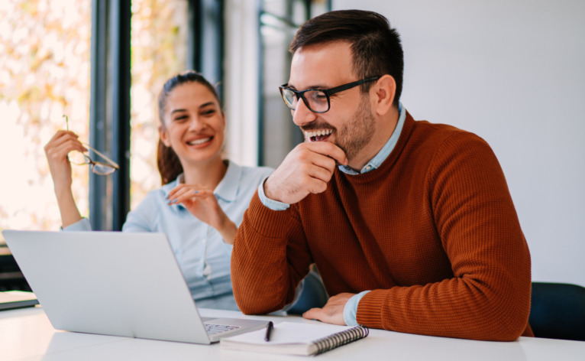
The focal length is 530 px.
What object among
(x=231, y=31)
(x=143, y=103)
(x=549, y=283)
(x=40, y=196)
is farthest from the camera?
(x=231, y=31)

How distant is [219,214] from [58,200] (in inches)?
26.6

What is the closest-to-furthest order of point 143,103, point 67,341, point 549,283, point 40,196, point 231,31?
point 67,341 < point 549,283 < point 40,196 < point 143,103 < point 231,31

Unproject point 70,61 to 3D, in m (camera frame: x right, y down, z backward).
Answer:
(-1.15, -0.62, -2.74)

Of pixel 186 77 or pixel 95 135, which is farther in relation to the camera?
pixel 95 135

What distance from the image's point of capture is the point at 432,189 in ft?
4.24

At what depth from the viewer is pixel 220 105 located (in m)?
2.31

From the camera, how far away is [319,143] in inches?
53.5

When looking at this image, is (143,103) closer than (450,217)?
No

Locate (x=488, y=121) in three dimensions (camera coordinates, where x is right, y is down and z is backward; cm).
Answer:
(109, -32, -293)

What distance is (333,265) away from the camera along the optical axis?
4.93 ft

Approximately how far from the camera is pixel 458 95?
9.94 ft

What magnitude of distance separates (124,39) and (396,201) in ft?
7.17

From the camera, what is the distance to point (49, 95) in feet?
8.58

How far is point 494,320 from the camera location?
3.41ft

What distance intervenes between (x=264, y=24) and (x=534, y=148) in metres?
2.12

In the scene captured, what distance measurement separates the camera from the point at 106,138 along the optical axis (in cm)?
292

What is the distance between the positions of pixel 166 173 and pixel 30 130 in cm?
73

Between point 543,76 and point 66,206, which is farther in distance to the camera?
point 543,76

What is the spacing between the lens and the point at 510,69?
288 centimetres

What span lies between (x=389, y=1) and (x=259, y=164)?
1468mm

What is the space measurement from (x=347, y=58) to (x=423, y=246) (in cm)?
52

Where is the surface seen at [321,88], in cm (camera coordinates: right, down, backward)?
(7, -24, -138)
